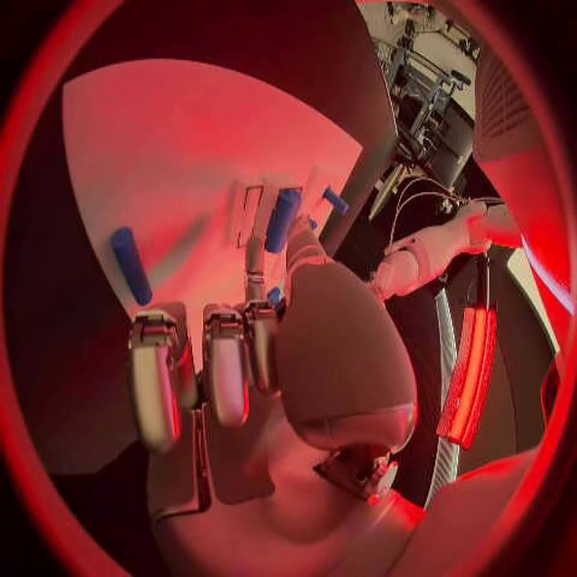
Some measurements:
(1) How far is the spot at pixel (144, 238) from where the picture was taken? I need it in centimetres. Round it. Say it as you would aloud.
Solution: nine centimetres
(2) Which lies at a shorter distance from the camera: the spot at pixel (274, 204) or the spot at pixel (195, 241)?
Solution: the spot at pixel (195, 241)
(3) How far is it from the spot at pixel (159, 215) over to the spot at pixel (274, 204)? I need it in centimetres. Round it. Say it as you would aloud.
Solution: ten centimetres
(4) For the log: distance between the spot at pixel (144, 238) and the spot at pixel (361, 172)? I need it in centimetres. Round it. Say it as you would aloud.
Solution: forty-four centimetres
(5) The spot at pixel (147, 210) from the spot at pixel (195, 241), distance? I need it in centimetres. Round it. Say it as you would aloud.
Solution: five centimetres
(6) From the viewpoint of this shot, is the spot at pixel (201, 299) under 40 centimetres away? Reply YES or NO.
Solution: YES
(7) What's the range from the camera to the spot at pixel (159, 215)? I need it in centimetres. Round it. Say it as you would aloud.
Solution: nine centimetres
(8) Range to the spot at pixel (361, 172)? I need it in centimetres. Round it. Say it as you would aloud.
Solution: thirty-four centimetres
